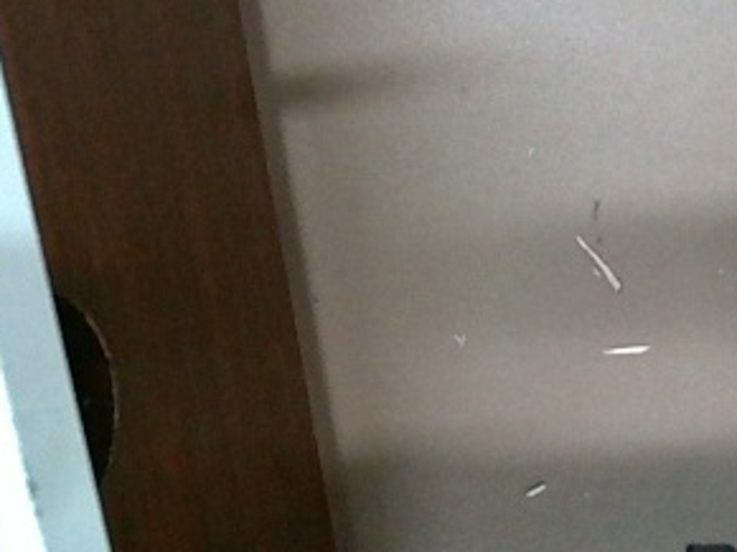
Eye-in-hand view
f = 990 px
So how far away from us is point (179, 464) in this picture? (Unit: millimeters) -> 204
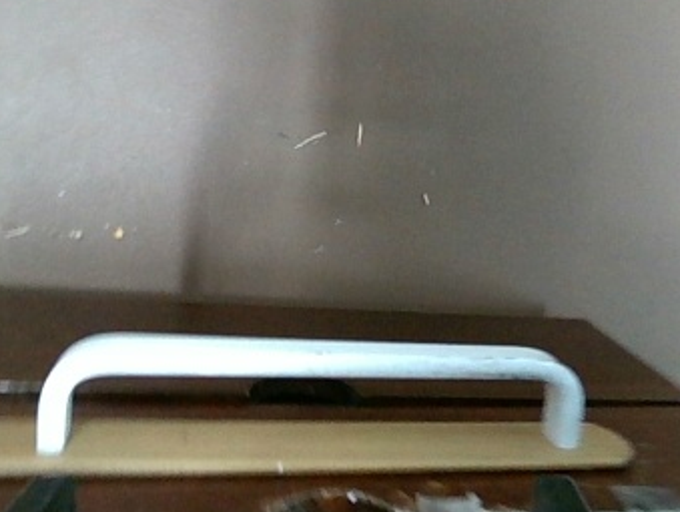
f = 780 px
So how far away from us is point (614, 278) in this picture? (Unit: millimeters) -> 420
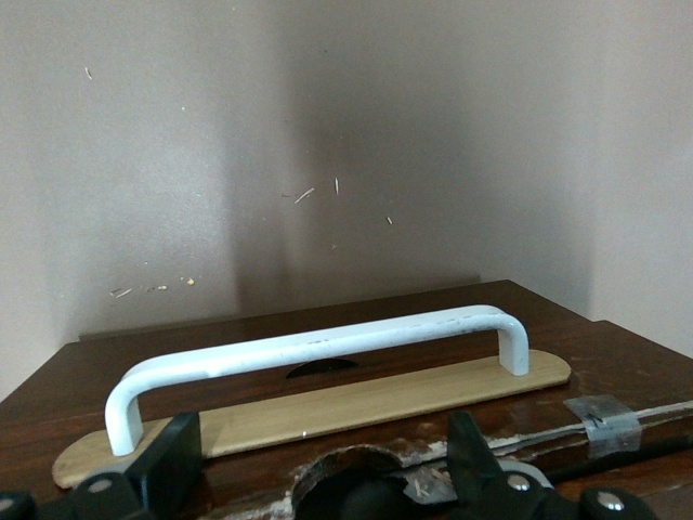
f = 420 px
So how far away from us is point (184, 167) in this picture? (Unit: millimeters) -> 278
